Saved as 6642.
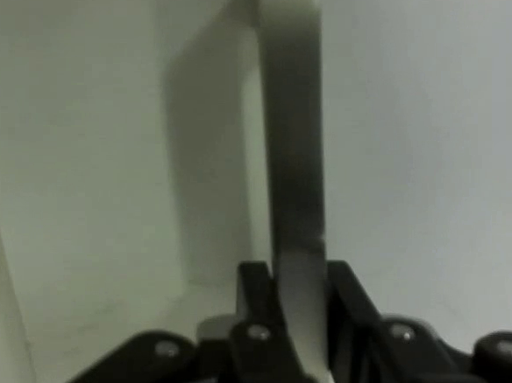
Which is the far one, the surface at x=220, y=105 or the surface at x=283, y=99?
The surface at x=220, y=105.
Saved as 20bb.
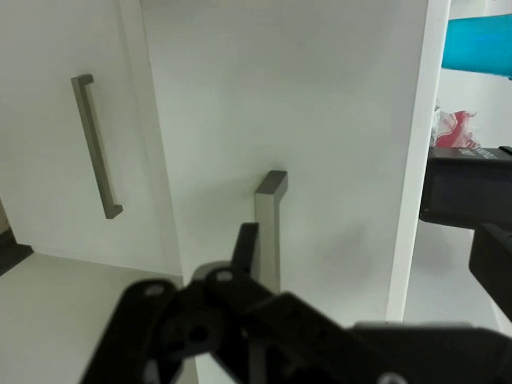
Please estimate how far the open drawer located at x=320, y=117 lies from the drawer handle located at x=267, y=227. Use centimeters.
~7.1 centimeters.
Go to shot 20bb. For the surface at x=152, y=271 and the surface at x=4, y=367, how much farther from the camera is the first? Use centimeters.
~16.1 centimeters.
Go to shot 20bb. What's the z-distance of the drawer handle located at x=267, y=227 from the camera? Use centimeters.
~23.0 centimeters.
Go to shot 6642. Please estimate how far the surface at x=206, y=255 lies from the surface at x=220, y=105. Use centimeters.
~4.7 centimeters.
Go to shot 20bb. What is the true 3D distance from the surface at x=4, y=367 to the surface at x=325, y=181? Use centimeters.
~68.3 centimeters.
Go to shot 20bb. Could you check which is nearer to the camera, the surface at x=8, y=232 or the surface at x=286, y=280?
The surface at x=286, y=280.
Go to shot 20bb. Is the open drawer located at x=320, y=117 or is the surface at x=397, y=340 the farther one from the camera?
The open drawer located at x=320, y=117.
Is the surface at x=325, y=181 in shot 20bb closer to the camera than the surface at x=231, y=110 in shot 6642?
No.
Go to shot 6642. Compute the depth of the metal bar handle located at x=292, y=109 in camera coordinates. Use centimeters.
~14.5 centimeters.
